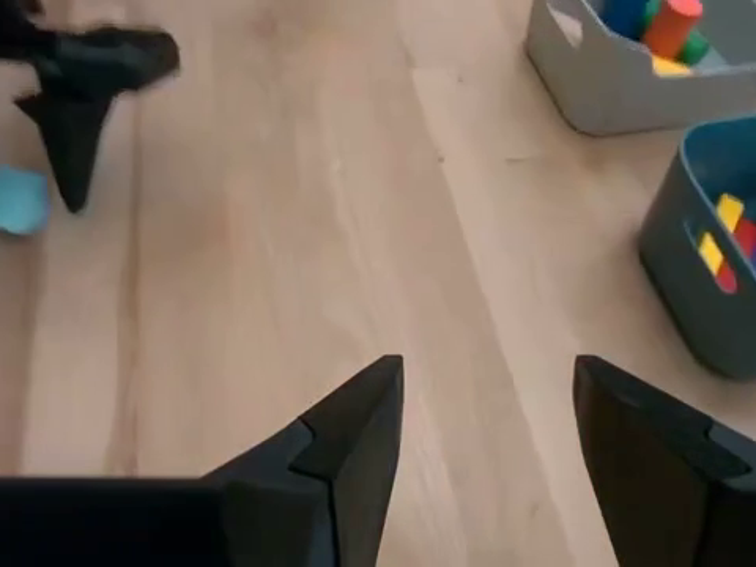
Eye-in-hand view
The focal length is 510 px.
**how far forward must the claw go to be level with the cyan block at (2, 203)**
approx. 168 millimeters

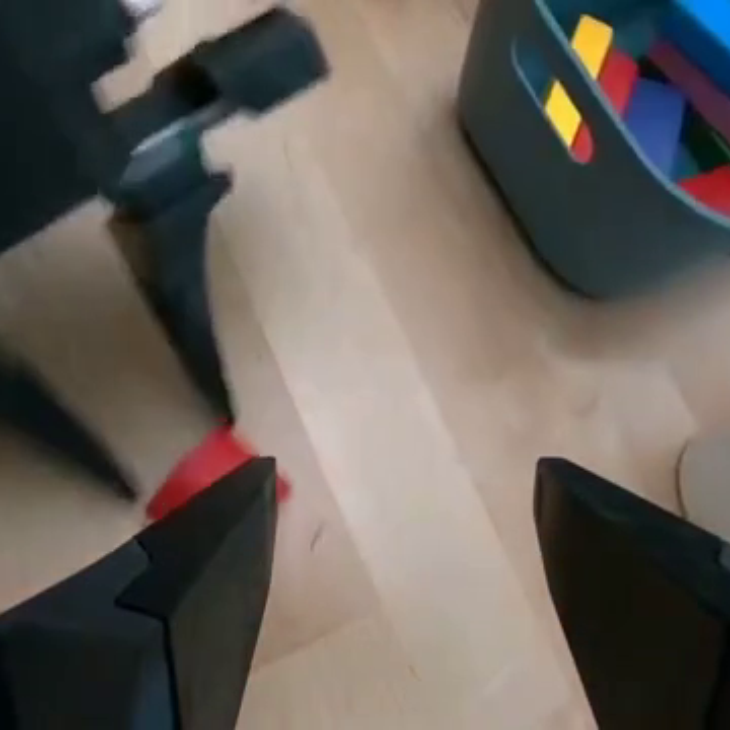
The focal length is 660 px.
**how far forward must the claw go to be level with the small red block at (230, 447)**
approx. 92 millimeters

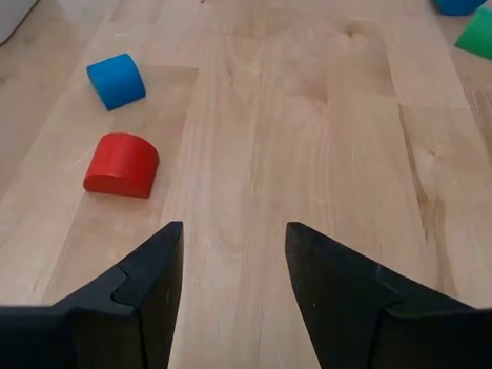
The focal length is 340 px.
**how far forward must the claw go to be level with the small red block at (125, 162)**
approx. 83 millimeters

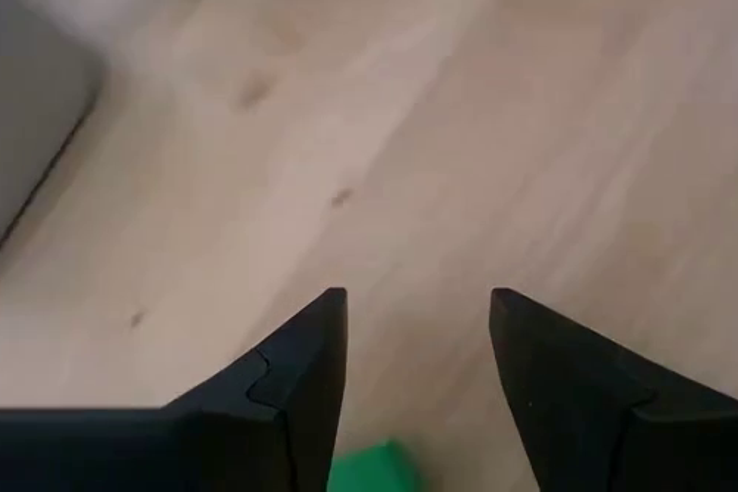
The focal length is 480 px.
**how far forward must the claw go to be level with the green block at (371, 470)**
approx. 13 millimeters

